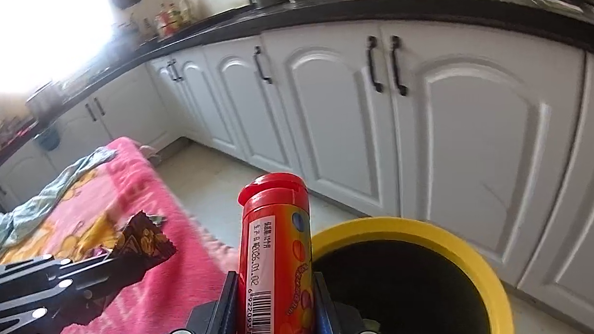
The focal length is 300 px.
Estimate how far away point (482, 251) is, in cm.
60.9
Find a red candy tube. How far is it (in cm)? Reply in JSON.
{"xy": [275, 322], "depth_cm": 9.4}
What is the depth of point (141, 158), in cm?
61.8
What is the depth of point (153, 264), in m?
0.16
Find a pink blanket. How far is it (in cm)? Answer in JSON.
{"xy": [124, 185], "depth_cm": 52.2}
